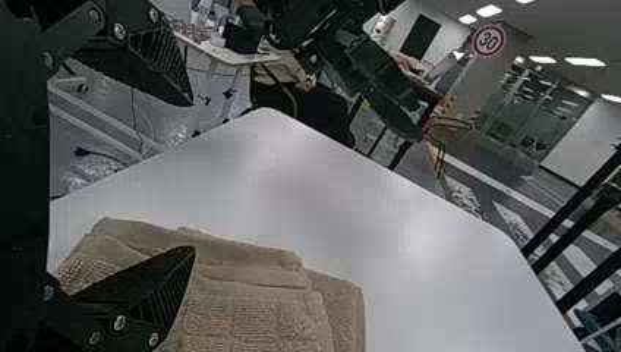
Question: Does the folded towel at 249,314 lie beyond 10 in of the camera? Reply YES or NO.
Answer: NO

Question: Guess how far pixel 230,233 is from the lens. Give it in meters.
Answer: I'd estimate 0.309 m.

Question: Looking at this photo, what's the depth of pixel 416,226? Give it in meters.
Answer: Looks like 0.509 m.

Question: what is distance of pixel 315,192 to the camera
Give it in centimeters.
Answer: About 45.2 cm.

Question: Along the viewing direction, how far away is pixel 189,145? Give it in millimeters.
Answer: About 408 mm.

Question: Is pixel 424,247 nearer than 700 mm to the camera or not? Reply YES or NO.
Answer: YES

